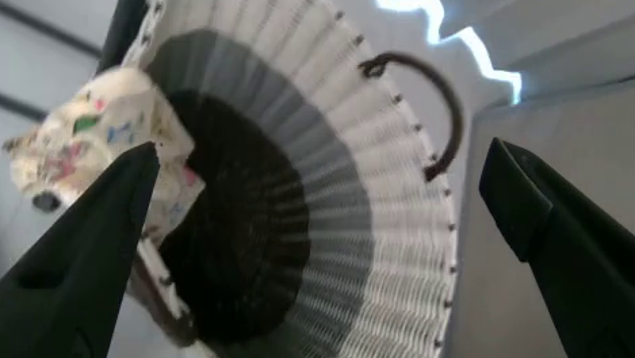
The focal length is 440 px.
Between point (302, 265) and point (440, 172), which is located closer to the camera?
point (440, 172)

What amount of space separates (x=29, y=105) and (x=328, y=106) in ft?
1.584

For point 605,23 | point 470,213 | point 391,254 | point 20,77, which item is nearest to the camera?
point 391,254

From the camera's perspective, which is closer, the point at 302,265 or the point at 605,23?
the point at 302,265

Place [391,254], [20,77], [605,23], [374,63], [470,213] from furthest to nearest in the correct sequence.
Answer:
[470,213] → [605,23] → [20,77] → [391,254] → [374,63]

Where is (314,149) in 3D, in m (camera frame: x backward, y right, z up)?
(-0.630, -0.005, 0.042)

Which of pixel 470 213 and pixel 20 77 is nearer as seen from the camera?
pixel 20 77

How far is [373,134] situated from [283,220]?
0.285 meters

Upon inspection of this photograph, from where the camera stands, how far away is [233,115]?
67.3cm

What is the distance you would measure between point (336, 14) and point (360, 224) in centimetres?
27.9

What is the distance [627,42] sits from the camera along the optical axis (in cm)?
101.2

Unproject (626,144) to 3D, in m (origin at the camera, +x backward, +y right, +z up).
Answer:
(-0.958, 0.647, 0.073)

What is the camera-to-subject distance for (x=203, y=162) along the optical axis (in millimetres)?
731

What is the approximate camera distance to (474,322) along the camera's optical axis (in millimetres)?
1050

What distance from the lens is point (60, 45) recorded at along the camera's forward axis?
690 mm

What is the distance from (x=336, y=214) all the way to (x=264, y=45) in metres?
0.259

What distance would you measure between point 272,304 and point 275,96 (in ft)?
1.126

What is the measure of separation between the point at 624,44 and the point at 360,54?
87.0 cm

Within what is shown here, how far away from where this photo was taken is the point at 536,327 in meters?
0.948

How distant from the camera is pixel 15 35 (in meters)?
0.659

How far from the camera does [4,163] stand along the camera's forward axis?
0.642 meters

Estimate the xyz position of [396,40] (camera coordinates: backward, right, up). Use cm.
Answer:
(-108.5, 19.2, 34.2)

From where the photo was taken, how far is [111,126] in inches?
11.43
